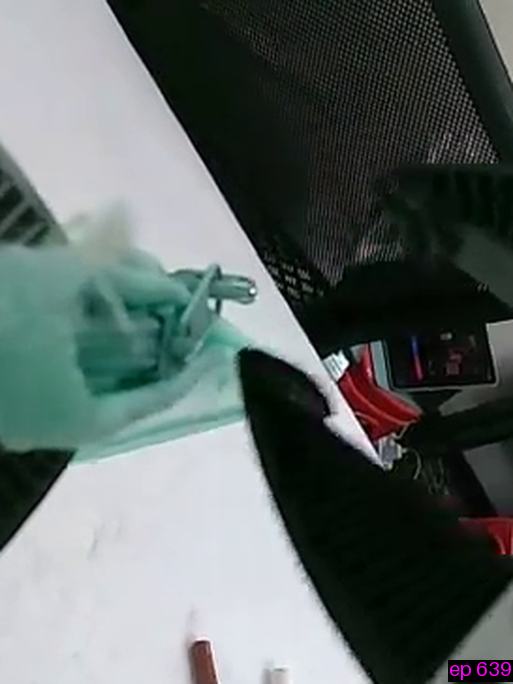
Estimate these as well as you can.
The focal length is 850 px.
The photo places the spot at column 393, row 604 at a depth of 10.6 centimetres.
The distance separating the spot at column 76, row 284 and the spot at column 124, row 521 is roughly 30.8 centimetres.
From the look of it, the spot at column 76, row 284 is 10.7 centimetres from the camera.
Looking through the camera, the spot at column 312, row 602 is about 50.4 centimetres away.
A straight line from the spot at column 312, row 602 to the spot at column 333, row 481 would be 40.5 centimetres long.
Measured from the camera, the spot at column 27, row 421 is 10.5 centimetres away.
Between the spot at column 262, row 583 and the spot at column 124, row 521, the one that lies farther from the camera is the spot at column 262, row 583.
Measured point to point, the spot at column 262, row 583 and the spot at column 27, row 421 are 38.6 centimetres apart.
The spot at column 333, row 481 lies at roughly 12.3 centimetres from the camera.
